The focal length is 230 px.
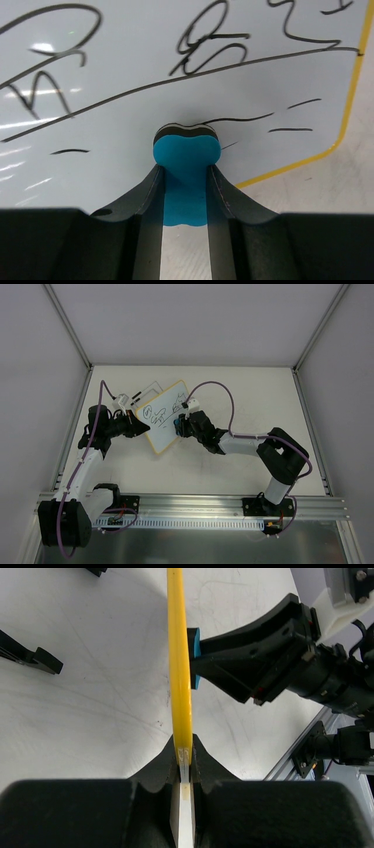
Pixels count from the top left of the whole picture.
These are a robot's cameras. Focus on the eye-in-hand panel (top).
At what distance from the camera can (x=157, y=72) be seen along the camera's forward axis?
149 millimetres

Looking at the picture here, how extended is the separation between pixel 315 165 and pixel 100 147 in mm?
190

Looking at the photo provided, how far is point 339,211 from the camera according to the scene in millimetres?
199

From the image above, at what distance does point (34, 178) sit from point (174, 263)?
145mm

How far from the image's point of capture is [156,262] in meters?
0.096

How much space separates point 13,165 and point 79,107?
0.066m

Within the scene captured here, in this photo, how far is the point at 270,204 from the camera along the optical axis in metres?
0.212

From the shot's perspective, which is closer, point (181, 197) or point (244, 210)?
point (244, 210)

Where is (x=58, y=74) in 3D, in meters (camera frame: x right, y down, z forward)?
(-0.082, -0.044, 0.144)

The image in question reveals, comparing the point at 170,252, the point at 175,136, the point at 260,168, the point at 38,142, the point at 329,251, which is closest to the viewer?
the point at 329,251

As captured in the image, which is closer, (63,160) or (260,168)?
(63,160)

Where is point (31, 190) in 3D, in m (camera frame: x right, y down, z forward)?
(-0.118, 0.036, 0.170)

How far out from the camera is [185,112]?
162mm

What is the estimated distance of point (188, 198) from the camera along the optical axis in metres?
0.149

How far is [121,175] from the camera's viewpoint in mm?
177

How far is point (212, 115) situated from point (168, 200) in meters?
0.068

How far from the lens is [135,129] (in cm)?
16.6
